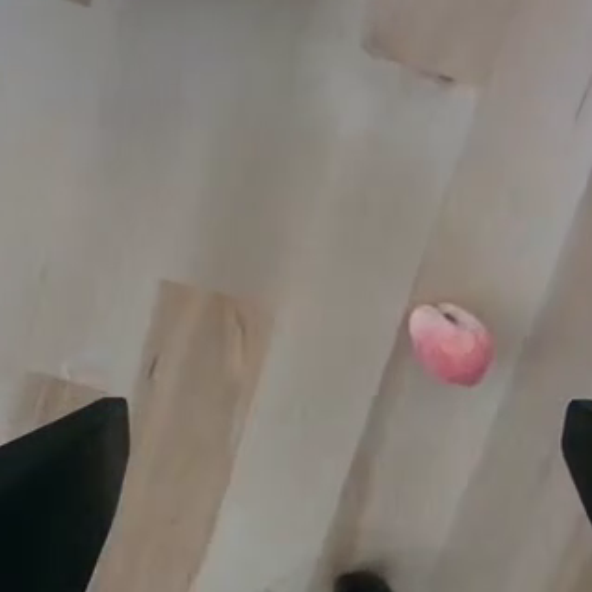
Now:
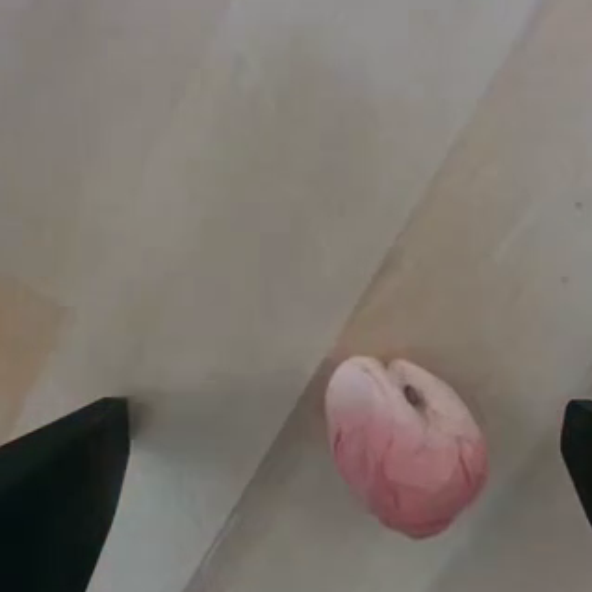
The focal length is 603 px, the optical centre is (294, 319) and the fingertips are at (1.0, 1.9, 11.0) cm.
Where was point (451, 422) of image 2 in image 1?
[470, 324]
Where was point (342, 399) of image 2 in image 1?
[417, 328]
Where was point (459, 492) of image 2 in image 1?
[481, 355]
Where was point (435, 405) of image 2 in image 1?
[460, 319]
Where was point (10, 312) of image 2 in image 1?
[250, 319]
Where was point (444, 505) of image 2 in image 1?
[475, 362]
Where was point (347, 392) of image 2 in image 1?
[419, 323]
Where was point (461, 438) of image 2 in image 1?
[476, 331]
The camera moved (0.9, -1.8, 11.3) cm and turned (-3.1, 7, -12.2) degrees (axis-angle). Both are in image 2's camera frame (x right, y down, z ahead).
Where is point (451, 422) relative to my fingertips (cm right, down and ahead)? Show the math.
Match in image 1: (470, 324)
Lens distortion: small
Corrected for the turn = (470, 324) rotated by (3.1, -7, 12.2) degrees = (391, 320)
Shift in y = 320 - 422 = -102 px
Pixels from centre = 320 - 319 = 1 px
Depth = (focal length * move down - pixels from centre * move ahead) / shift = (603 * (-1.8) - 1 * 11.3) / (-102) = (-1085.4 - 11.3) / (-102) = -1096.7 / (-102) = 10.8 cm
Right of the camera = (x - centre x) * depth / focal length = (451 - 294) * 10.8 / 603 = 2.8 cm
Down from the camera = (y - centre y) * depth / focal length = (422 - 319) * 10.8 / 603 = 1.8 cm
Offset = (right, down, depth) - fingertips = (2.8, 1.8, 10.8) - (1.0, 1.9, 11.0) = (1.8, -0.1, -0.2) cm
Between the fingers? yes
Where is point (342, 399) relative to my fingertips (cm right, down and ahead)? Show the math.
Match in image 1: (417, 328)
Lens distortion: small
Corrected for the turn = (417, 328) rotated by (3.1, -7, 12.2) degrees = (341, 313)
Shift in y = 313 - 399 = -86 px
Pixels from centre = 313 - 319 = -6 px
Depth = (focal length * move down - pixels from centre * move ahead) / shift = (603 * (-1.8) - (-6) * 11.3) / (-86) = (-1085.4 - (-67.8)) / (-86) = -1017.6 / (-86) = 11.8 cm
Right of the camera = (x - centre x) * depth / focal length = (342 - 294) * 11.8 / 603 = 0.9 cm
Down from the camera = (y - centre y) * depth / focal length = (399 - 319) * 11.8 / 603 = 1.6 cm
Offset = (right, down, depth) - fingertips = (0.9, 1.6, 11.8) - (1.0, 1.9, 11.0) = (-0.1, -0.3, 0.8) cm
Between the fingers? maybe
